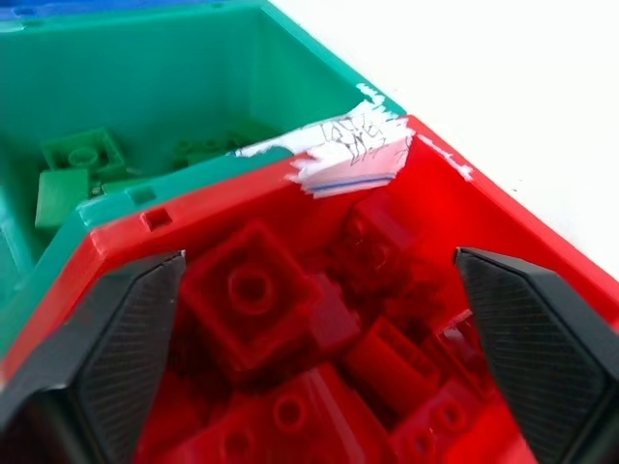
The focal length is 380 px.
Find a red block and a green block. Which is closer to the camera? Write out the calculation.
Red block: at (246, 289), depth: about 13.0 cm
Green block: at (91, 150), depth: about 20.1 cm
Depths: 13.0 < 20.1
Closer to the camera: red block
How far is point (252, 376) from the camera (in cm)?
13.0
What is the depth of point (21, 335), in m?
0.107
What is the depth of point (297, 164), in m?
0.140
